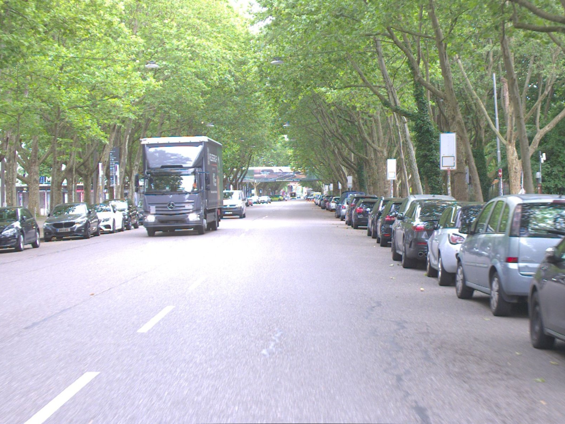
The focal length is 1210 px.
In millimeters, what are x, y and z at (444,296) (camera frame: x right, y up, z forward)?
(2553, -1319, 19044)

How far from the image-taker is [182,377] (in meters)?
9.98

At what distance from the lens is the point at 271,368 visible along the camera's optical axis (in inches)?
417

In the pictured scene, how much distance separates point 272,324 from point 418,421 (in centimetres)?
606

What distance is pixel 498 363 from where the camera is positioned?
446 inches

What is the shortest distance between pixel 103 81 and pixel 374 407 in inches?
1892

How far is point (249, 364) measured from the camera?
428 inches

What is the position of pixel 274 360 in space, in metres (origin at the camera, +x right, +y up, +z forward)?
(-0.07, -1.34, 10.97)

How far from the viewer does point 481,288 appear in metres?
17.8

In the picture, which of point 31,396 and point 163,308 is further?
point 163,308

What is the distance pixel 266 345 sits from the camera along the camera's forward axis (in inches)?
480

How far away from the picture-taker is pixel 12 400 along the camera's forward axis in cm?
884

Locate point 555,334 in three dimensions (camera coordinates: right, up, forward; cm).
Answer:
(273, -121, 1208)

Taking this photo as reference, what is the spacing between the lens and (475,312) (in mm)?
16331

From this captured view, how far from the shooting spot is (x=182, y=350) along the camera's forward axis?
11728mm

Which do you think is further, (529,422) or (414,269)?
(414,269)

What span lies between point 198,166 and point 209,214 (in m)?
1.94

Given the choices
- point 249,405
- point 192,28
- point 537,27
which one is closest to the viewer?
point 249,405

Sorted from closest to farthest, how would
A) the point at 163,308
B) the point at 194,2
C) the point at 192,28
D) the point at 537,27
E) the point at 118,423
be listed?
the point at 118,423 < the point at 163,308 < the point at 537,27 < the point at 192,28 < the point at 194,2

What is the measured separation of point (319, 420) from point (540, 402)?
2058 millimetres

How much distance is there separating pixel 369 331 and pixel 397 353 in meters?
1.74

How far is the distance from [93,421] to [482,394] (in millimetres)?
3129

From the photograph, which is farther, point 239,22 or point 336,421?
point 239,22
